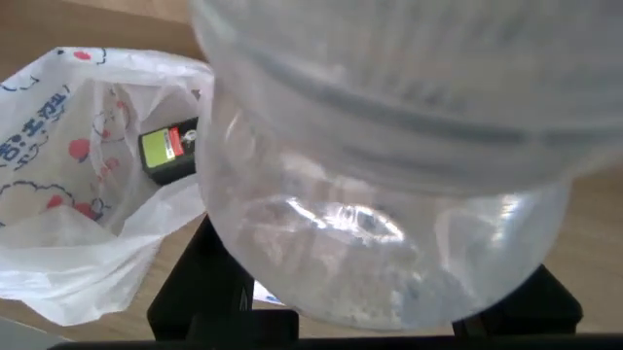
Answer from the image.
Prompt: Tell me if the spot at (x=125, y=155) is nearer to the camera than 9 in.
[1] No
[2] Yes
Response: [1]

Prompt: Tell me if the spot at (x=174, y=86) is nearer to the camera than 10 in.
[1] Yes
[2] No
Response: [2]

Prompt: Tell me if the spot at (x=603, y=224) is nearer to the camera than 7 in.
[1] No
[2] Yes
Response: [1]

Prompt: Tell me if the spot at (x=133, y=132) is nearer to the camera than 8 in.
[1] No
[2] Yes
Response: [1]

